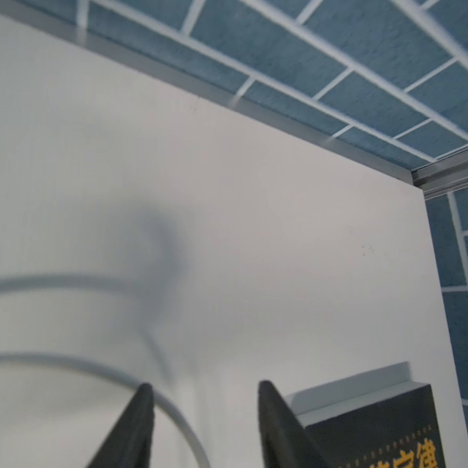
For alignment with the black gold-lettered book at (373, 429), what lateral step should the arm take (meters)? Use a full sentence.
The left/right gap between the gripper fingers and the black gold-lettered book at (373, 429) measures 0.127 meters right.
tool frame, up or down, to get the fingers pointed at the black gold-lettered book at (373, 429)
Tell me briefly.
Move down.
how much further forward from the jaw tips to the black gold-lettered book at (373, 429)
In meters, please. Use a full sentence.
Projected onto the approach axis, the distance from the fingertips to the black gold-lettered book at (373, 429) comes to 0.052 meters.
